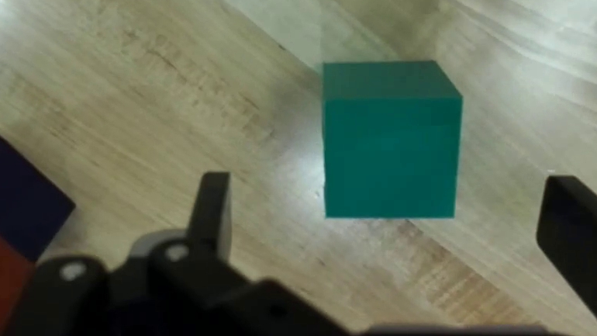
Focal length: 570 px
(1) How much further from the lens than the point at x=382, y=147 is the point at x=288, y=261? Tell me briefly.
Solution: Roughly 8.2cm farther from the camera.
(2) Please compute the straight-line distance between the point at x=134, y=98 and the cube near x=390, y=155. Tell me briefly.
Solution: 11.1cm or so.
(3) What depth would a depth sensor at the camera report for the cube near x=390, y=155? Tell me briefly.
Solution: Approximately 18.6cm.
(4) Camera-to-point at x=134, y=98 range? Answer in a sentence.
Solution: The camera is 23.2cm from the point at x=134, y=98.
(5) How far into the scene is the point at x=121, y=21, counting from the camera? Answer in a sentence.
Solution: The depth is 21.7cm.
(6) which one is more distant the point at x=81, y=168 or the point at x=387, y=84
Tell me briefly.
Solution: Probably the point at x=81, y=168.
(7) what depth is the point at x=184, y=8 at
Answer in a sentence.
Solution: It's about 21.3cm away.
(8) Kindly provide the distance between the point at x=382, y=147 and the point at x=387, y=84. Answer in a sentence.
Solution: My estimate is 2.2cm.
